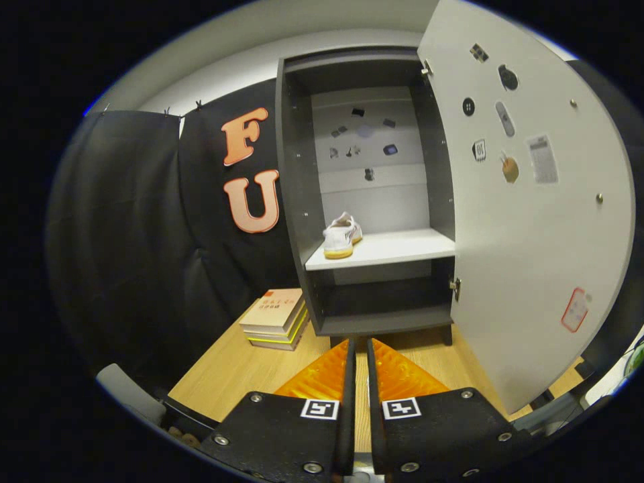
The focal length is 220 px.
Question: camera to pixel (530, 170) distance pls
Give it in m. Use a full sentence.
Answer: From the lens, pixel (530, 170) is about 0.141 meters away.

Question: What's the distance between pixel (355, 162) and pixel (422, 139) in m? Use a full sentence.
Answer: Going straight from pixel (355, 162) to pixel (422, 139) covers 0.246 meters.

Question: what's the real distance pixel (530, 170) to pixel (521, 200)
Give it in m. Use a full sentence.
Answer: Pixel (530, 170) and pixel (521, 200) sit about 0.047 meters from each other.

Question: Which of pixel (285, 136) and pixel (422, 139) is at the greater distance from the camera? Use a full sentence.
Answer: Of pixel (285, 136) and pixel (422, 139), the one with the larger depth is pixel (422, 139).

Question: Give the depth of pixel (314, 305) relative to the camera. Give it in m. Use a full sentence.
Answer: The estimated depth of pixel (314, 305) from the camera is 0.493 meters.

Question: Taking pixel (437, 329) as the closer one, how much farther is pixel (355, 162) in m? Use a full sentence.
Answer: Taking pixel (437, 329) as the reference, pixel (355, 162) is farther away by 0.163 meters.

